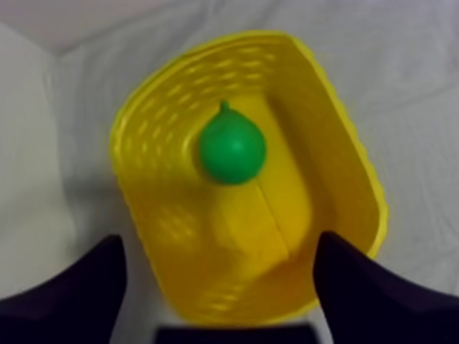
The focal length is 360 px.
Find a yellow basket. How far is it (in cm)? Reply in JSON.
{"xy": [229, 235], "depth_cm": 38.4}
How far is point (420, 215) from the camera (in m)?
0.329
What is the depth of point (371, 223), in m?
0.253
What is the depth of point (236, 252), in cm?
37.6
